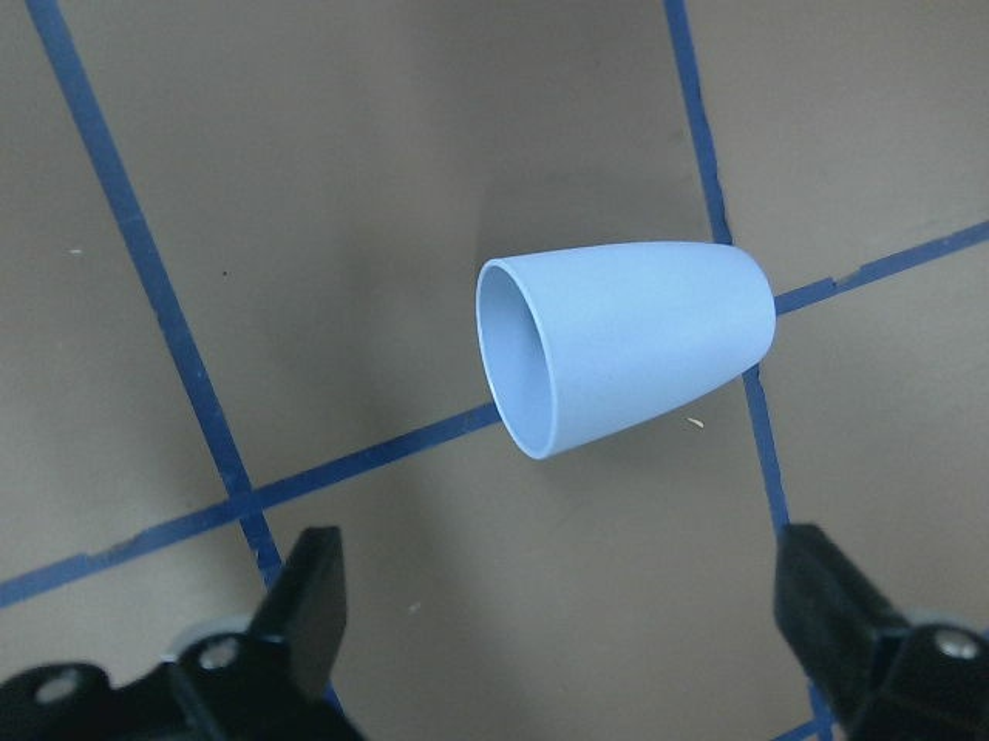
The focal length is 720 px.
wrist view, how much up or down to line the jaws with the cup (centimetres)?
Up 3 cm.
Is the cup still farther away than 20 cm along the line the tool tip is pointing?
No.
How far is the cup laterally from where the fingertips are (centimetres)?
Right 2 cm.
